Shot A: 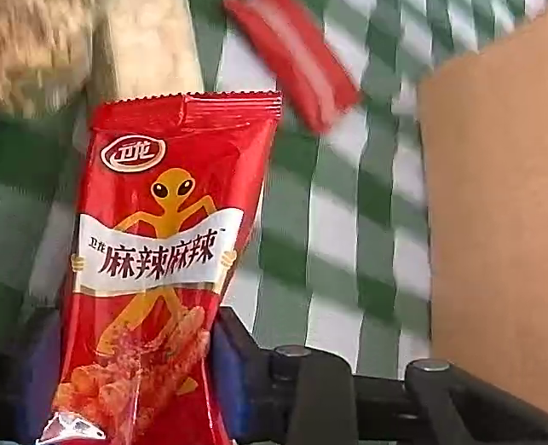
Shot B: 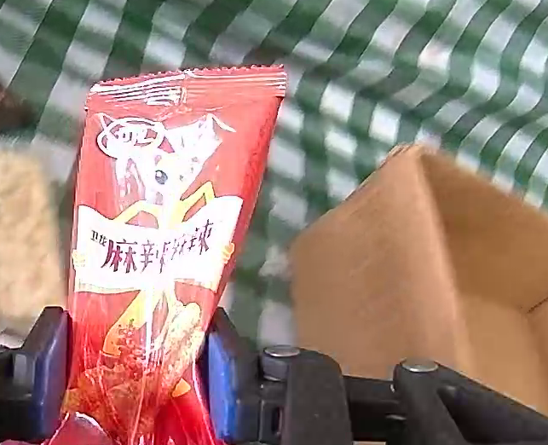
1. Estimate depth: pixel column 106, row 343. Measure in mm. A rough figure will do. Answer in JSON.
{"answer_mm": 144}
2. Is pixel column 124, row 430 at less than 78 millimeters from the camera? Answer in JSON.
{"answer": false}
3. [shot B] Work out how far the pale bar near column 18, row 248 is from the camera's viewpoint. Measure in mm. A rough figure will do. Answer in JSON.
{"answer_mm": 307}
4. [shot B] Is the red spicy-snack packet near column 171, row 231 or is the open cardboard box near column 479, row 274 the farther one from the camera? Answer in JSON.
{"answer": "open cardboard box"}
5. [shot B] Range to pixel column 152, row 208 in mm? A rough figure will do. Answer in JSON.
{"answer_mm": 159}
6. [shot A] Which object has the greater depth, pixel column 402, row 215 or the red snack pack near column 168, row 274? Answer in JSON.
{"answer": "pixel column 402, row 215"}
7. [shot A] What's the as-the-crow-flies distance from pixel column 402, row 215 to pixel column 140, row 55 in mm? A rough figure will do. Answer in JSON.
{"answer_mm": 182}
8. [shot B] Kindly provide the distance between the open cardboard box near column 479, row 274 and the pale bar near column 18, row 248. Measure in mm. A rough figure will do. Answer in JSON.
{"answer_mm": 378}
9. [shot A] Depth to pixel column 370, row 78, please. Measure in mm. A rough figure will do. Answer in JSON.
{"answer_mm": 370}
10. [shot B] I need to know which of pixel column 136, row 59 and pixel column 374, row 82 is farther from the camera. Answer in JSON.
{"answer": "pixel column 374, row 82"}
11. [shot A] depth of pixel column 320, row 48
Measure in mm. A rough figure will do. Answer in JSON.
{"answer_mm": 331}
